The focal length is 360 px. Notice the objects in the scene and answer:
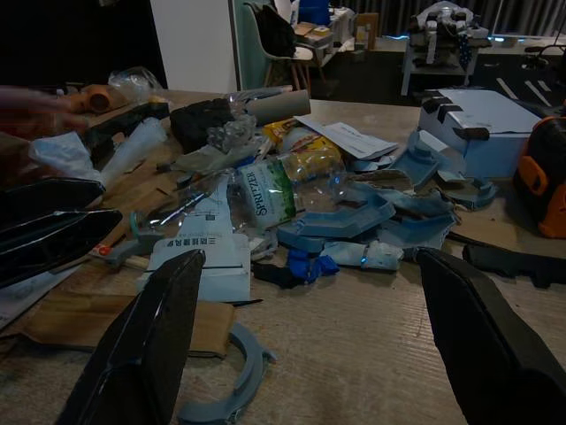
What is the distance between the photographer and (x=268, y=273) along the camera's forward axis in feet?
0.93

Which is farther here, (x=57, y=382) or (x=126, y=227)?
(x=126, y=227)

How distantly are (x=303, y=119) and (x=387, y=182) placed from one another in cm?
13.2

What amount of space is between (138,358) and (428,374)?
0.20 metres

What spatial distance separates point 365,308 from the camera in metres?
0.26

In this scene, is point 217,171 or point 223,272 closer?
point 223,272

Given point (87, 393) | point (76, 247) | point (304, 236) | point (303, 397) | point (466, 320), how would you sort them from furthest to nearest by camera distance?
1. point (304, 236)
2. point (303, 397)
3. point (76, 247)
4. point (466, 320)
5. point (87, 393)

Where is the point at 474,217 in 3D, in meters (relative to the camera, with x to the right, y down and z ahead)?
(0.176, 0.005, 0.331)

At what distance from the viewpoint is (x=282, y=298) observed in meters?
0.27

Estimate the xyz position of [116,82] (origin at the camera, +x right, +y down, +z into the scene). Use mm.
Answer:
(-302, -233, 648)

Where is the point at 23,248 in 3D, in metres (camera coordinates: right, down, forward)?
(-0.114, 0.016, 0.158)

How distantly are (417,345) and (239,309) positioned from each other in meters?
0.12

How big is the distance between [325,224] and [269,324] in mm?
99

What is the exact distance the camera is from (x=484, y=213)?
34.3cm

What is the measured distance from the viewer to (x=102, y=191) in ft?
0.76

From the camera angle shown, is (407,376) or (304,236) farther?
(304,236)

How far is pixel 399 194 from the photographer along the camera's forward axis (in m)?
0.32

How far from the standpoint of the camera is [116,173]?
0.36 metres

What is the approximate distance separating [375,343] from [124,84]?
2.073ft

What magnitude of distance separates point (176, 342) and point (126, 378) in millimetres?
20

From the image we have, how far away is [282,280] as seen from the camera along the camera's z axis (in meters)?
0.27

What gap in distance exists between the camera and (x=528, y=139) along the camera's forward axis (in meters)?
0.37

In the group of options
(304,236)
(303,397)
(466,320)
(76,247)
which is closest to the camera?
(466,320)
